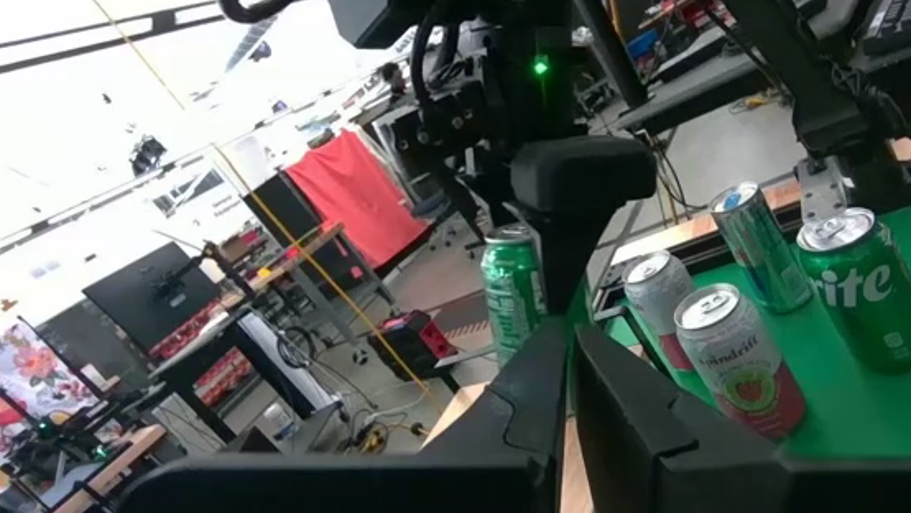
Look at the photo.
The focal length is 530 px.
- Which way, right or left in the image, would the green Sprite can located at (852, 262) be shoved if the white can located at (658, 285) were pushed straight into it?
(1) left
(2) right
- 2
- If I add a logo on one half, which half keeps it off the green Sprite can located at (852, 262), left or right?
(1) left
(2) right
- 1
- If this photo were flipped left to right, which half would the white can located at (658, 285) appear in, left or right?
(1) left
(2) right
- 1
